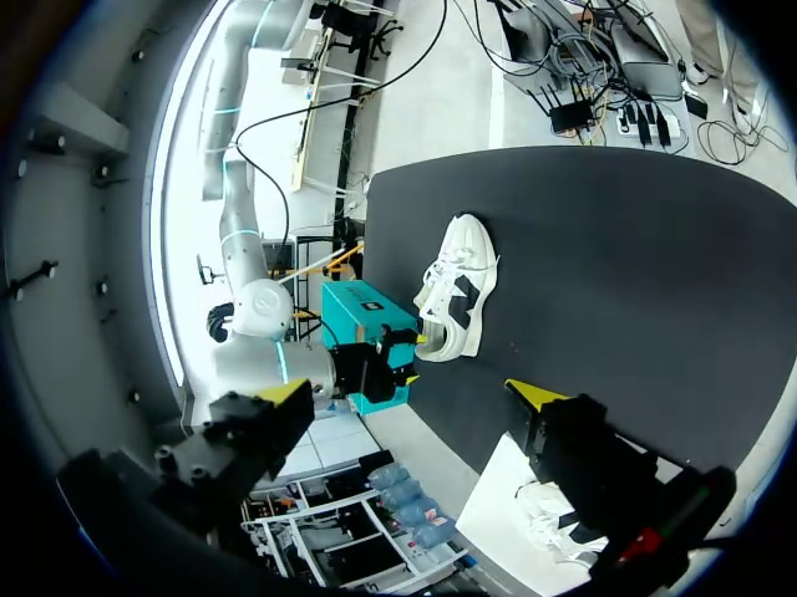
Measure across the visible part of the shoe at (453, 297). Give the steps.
Actual span ~ 27.8 cm
Edge pixels: (436, 361), (475, 216)
Span in the image = sqrt((475 - 436)**2 + (361 - 216)**2) = 150 px
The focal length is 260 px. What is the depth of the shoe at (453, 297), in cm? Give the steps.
Depth = focal length * actual span / span in the image = 260 * 27.8 / 150 = 48.2 cm
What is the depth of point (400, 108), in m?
2.093
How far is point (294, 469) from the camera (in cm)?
229.5
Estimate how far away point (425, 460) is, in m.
2.068
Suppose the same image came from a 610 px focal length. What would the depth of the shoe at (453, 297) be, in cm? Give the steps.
Depth = focal length * actual span / span in the image = 610 * 27.8 / 150 = 113.1 cm
